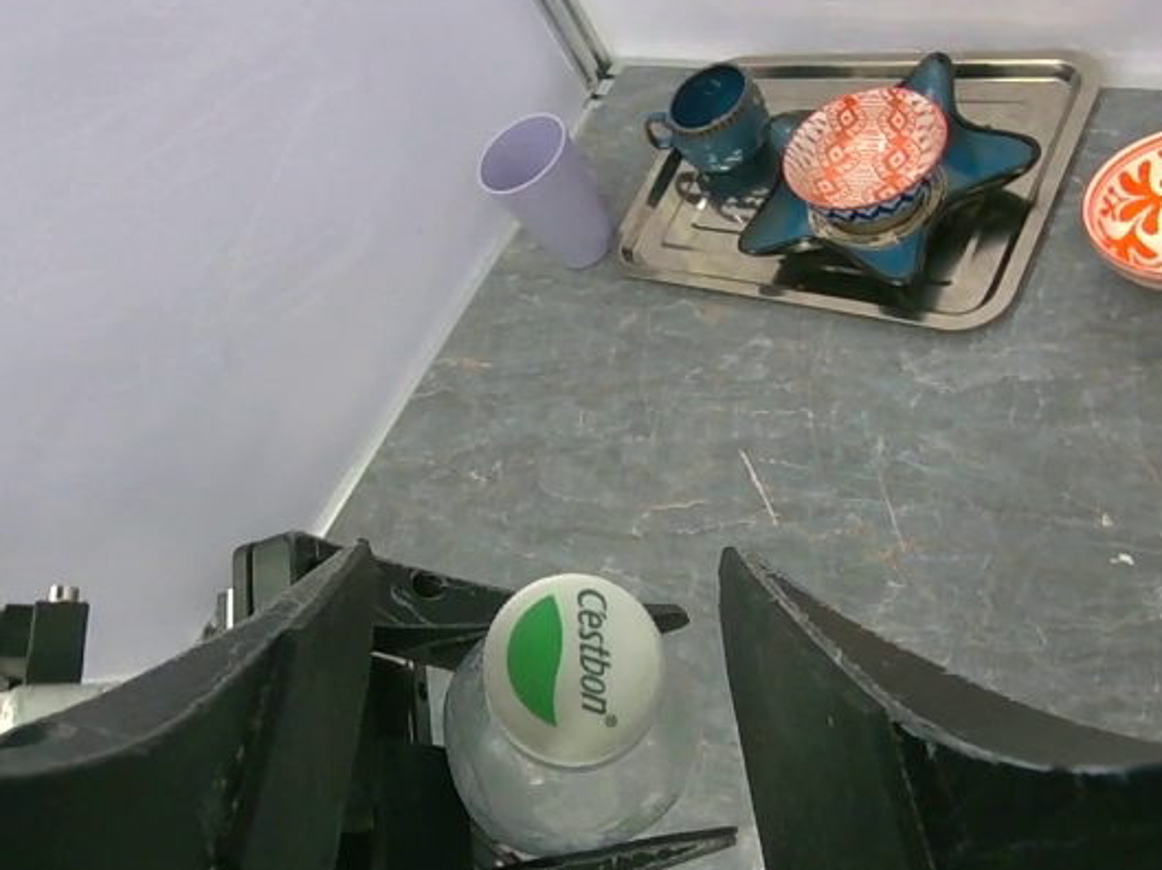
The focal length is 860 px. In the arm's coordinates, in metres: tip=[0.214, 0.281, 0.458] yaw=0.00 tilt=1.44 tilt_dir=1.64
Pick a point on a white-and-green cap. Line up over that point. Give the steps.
White-and-green cap: pixel (574, 660)
Where the gripper would land: (583, 594)
Gap right in the image ≈ -0.003 m
Gap up in the image ≈ -0.011 m
Image right, in the arm's axes = (cos(yaw), sin(yaw)) = (cos(0.00), sin(0.00)) = (1.000, 0.000)
Image up, in the arm's axes = (-sin(yaw), cos(yaw)) = (0.000, 1.000)
Move = gap right × image right + gap up × image up = -0.003 × (1.000, 0.000) + (-0.011) × (0.000, 1.000) = (-0.003, -0.011) m
New position = tip + move = (0.214, 0.281) + (-0.003, -0.011) = (0.211, 0.270) m
Length of the move = √((-0.003)² + (-0.011)²) = 0.011 m
Lined up before the move (within 0.02 m)? 0.011 < 0.02, so yes
